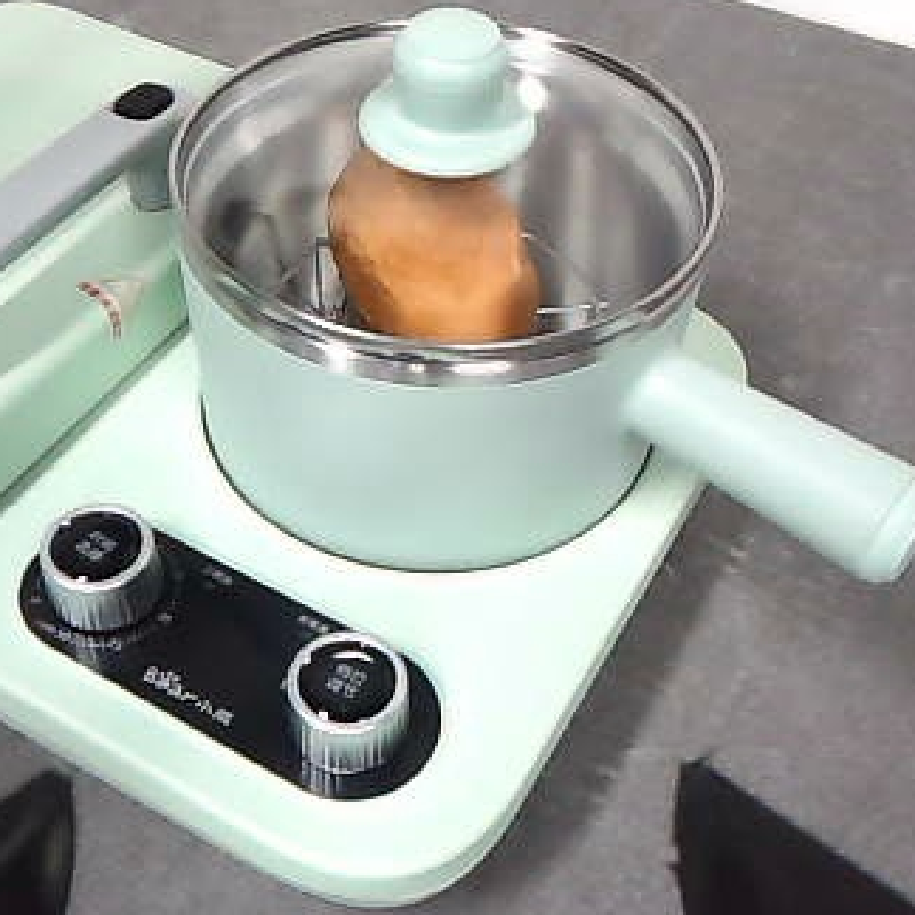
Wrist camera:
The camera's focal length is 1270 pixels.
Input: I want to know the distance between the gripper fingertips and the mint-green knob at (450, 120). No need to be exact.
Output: 0.25 meters
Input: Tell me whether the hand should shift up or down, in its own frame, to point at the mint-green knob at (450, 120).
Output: up
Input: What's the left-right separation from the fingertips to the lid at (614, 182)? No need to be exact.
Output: 0.08 meters to the right
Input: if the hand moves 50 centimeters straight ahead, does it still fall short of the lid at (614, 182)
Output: no
